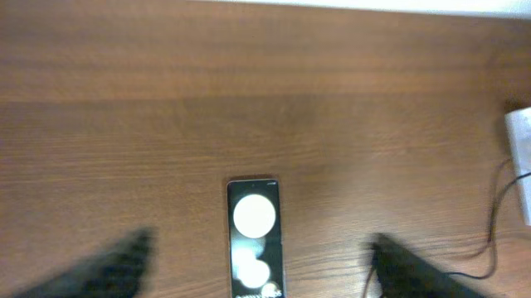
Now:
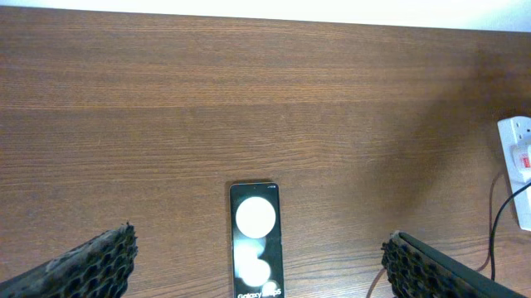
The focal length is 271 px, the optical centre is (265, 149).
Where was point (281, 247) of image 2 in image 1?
[281, 247]
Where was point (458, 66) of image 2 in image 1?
[468, 55]
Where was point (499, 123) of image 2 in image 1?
[509, 116]
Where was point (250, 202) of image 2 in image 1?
[248, 200]
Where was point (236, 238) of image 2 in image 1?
[233, 238]
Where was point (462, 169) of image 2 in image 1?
[470, 163]
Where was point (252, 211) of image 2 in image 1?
[251, 209]
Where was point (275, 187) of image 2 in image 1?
[275, 184]
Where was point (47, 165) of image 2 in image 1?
[29, 161]
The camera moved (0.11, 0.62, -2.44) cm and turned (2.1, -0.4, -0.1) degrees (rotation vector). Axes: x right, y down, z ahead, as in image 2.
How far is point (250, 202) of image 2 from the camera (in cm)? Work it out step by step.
Match in image 1: (248, 200)
Lens distortion: small
With the camera's turn undone = (248, 200) rotated by (-2.1, 0.4, 0.1) degrees = (250, 210)
Shift in y = 210 - 202 = 8 px, too small to triangulate
Depth by eye ≈ 38.2 cm
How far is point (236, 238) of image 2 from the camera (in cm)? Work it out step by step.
Match in image 1: (233, 238)
Lens distortion: small
With the camera's turn undone = (233, 238) rotated by (-2.1, 0.4, 0.1) degrees = (234, 249)
Shift in y = 249 - 238 = 11 px
Pixels from centre = 249 - 149 = 100 px
Depth = (focal length × move down - pixels from centre × move ahead) / shift = (271 × 0.62 - 100 × (-2.44)) / 11 = (168.02 - (-244)) / 11 = 412.02 / 11 = 37.5 cm
